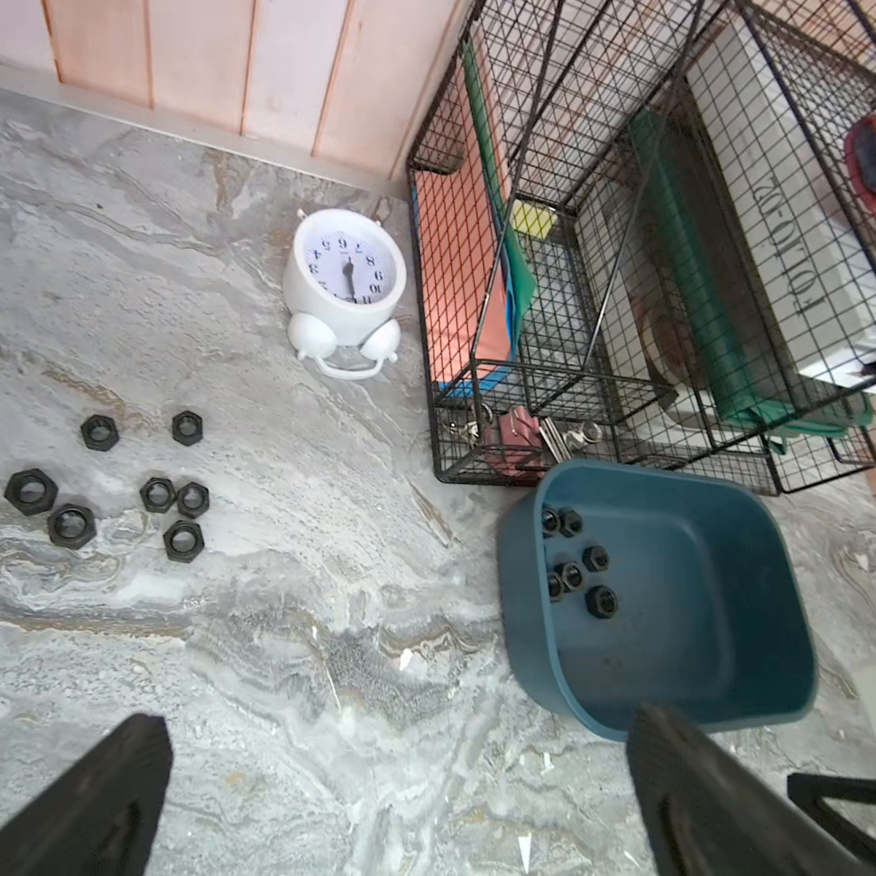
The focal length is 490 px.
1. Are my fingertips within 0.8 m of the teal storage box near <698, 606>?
yes
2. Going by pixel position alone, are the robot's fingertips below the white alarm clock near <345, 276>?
yes
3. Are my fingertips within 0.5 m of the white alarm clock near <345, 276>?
yes
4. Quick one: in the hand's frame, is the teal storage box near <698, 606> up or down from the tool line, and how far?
down by 0.211 m
